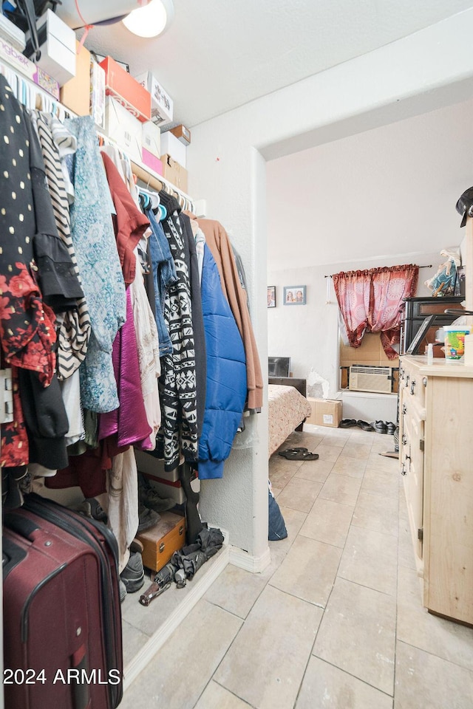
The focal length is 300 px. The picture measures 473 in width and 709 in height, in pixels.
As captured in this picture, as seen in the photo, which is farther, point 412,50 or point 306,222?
point 306,222

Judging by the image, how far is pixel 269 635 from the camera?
1.18 meters

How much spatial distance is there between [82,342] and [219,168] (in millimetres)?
1284

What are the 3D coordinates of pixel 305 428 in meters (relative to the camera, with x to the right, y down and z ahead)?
(0.97, 1.04, 4.22)

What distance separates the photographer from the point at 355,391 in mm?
4566

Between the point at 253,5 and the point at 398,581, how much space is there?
2.47 metres

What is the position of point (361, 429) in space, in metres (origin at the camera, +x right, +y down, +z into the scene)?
(1.72, 1.03, 4.16)

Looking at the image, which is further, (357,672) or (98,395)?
(357,672)

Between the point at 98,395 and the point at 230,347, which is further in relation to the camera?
the point at 230,347

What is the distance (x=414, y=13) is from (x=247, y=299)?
1175mm

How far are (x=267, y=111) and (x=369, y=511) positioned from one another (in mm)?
2452

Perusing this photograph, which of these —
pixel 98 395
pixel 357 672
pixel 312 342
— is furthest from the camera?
pixel 312 342

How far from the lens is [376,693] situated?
0.99 meters

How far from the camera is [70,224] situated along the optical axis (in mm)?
703

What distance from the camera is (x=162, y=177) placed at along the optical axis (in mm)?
1235

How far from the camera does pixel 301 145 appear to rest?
1.44 metres

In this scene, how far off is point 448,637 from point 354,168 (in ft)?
8.51

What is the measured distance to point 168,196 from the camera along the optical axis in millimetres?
1122

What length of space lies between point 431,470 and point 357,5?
1767 mm

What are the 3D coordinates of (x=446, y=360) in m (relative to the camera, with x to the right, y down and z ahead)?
(1.06, 0.03, 1.52)

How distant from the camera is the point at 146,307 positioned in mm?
880

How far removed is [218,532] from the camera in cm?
159

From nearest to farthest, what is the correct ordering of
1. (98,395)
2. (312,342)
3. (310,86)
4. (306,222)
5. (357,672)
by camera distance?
(98,395) → (357,672) → (310,86) → (306,222) → (312,342)
